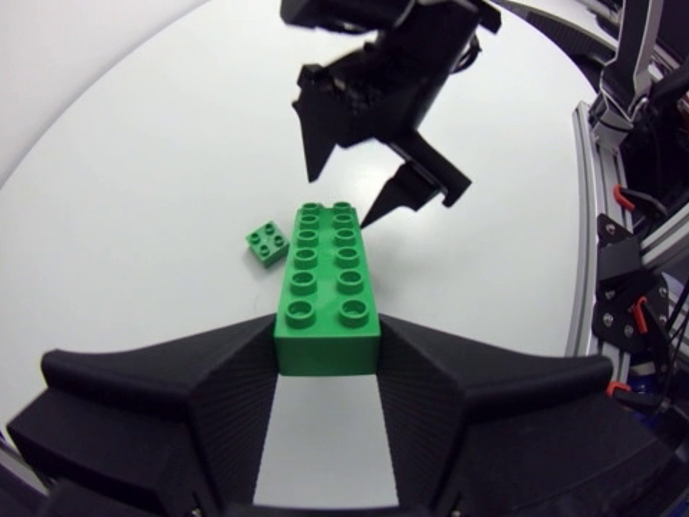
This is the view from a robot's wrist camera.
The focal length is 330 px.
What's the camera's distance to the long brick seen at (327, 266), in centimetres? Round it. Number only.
12
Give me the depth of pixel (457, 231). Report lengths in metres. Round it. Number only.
0.33
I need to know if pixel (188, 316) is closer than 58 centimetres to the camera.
Yes.
